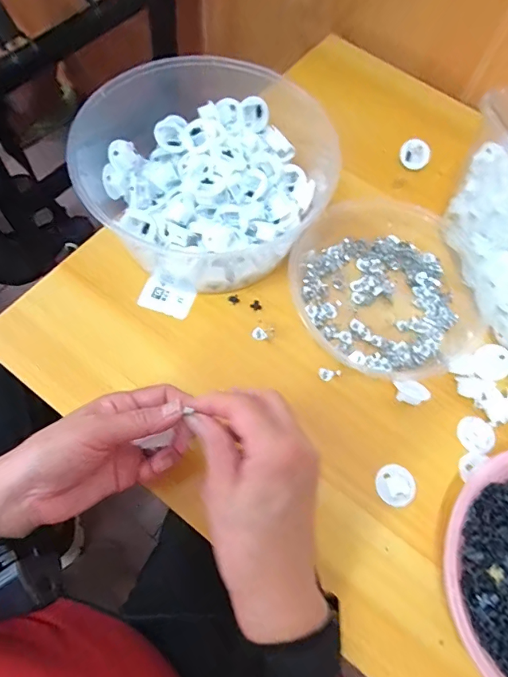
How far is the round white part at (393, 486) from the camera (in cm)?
38.1
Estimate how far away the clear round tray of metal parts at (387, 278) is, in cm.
44.0
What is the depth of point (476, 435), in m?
0.401
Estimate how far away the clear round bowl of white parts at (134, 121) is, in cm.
44.1
